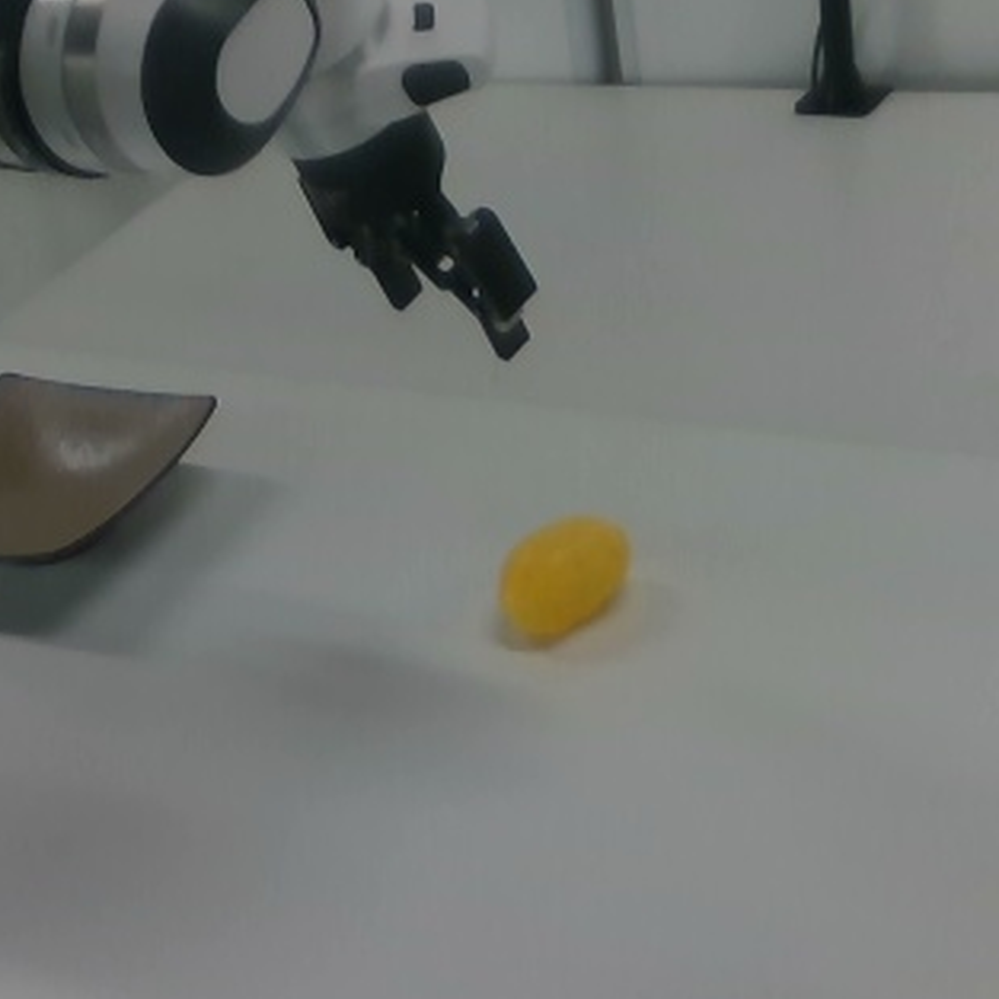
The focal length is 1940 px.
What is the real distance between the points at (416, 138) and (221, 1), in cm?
17.5
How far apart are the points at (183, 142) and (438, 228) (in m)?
0.203
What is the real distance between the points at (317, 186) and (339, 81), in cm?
7.7
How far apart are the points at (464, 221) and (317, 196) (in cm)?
7.7
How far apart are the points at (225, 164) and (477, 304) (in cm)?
20.8
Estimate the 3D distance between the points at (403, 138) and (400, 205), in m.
0.036
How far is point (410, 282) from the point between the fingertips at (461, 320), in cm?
4.5
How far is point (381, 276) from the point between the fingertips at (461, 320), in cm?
5.3
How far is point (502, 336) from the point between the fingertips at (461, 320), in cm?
5.4
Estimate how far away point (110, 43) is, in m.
0.834
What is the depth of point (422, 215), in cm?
100.9
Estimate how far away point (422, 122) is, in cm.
99.4
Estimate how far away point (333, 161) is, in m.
0.979
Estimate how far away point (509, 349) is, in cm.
107.0
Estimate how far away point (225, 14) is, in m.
0.836
